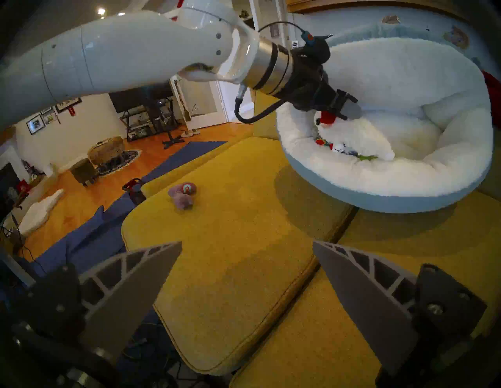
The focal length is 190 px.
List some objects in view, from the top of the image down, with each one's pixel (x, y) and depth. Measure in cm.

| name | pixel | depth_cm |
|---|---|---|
| black television | [122, 101] | 378.5 |
| white plush toy | [358, 136] | 33.1 |
| purple plush toy | [180, 194] | 54.1 |
| blue blanket | [99, 239] | 156.7 |
| yellow sofa | [246, 288] | 34.4 |

